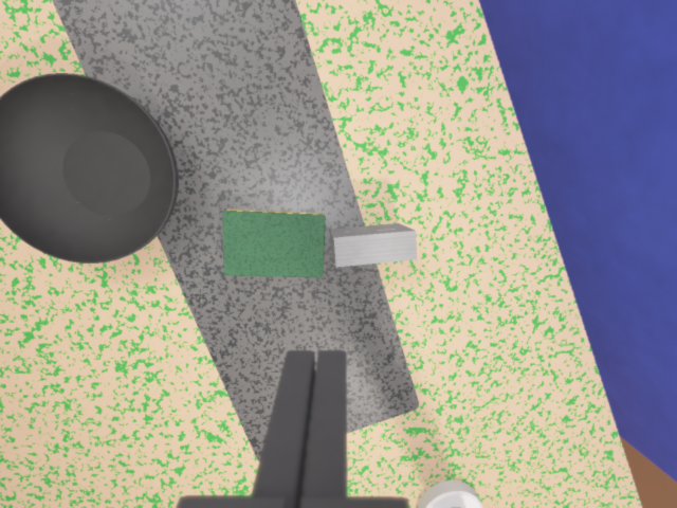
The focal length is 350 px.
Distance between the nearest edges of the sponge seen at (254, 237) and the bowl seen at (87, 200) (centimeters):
4.6cm
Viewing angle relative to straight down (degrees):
13°
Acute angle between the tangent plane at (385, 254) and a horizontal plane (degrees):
0°
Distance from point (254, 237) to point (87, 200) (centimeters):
18.3cm
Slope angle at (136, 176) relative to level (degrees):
0°
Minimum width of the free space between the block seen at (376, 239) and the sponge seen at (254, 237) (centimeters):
0.6cm
